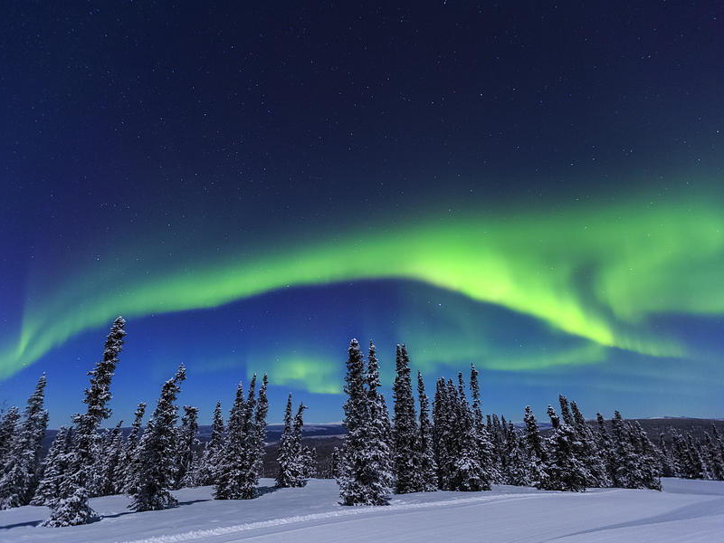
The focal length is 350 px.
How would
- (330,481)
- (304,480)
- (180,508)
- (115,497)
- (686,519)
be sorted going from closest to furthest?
1. (686,519)
2. (180,508)
3. (115,497)
4. (304,480)
5. (330,481)

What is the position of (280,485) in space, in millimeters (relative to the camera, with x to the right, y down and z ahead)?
(-13968, 36786, 58583)

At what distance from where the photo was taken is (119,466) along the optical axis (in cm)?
6545

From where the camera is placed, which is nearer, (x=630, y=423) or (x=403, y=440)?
(x=403, y=440)

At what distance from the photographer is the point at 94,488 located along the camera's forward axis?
204ft

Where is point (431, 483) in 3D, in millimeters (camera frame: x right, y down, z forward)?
(9330, 29135, 47185)

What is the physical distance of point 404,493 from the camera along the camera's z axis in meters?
42.2

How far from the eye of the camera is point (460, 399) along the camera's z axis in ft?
176

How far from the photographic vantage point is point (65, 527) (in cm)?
2407

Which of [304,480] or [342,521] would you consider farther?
[304,480]

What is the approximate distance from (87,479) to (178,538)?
15.1 metres

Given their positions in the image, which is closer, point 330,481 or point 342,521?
point 342,521

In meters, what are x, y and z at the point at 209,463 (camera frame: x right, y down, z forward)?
(-32.31, 41.22, 72.70)

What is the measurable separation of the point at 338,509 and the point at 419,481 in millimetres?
19139

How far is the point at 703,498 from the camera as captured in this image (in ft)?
116

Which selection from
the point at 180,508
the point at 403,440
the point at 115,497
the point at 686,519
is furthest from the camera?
the point at 115,497

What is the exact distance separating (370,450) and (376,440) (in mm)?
1053

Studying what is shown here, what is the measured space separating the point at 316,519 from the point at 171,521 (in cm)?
1097

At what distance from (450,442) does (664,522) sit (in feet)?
124

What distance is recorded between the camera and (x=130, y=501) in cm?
4398

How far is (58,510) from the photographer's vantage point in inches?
976

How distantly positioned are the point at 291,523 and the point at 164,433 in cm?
2352

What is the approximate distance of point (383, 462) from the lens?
32.6m
